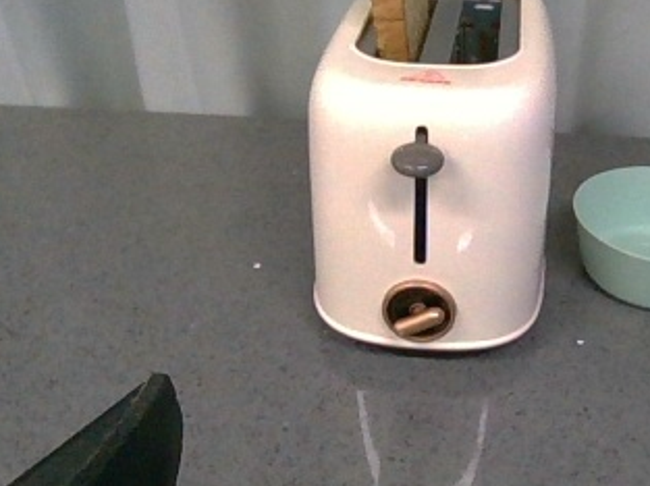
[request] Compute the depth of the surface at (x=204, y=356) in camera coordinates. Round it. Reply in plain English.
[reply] About 19 inches from the camera.
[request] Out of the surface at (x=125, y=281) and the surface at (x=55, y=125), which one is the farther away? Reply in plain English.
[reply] The surface at (x=55, y=125) is further.
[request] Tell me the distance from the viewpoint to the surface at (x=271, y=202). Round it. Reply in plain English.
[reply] That's 25 inches.
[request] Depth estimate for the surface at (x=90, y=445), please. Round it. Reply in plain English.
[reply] Around 3 inches.
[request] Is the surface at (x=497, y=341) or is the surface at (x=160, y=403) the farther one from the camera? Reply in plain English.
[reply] The surface at (x=497, y=341) is further.
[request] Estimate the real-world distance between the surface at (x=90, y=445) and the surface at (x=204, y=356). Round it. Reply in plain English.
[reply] Roughly 16 inches.
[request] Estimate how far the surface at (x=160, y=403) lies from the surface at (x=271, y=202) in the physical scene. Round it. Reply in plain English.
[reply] 21 inches or so.
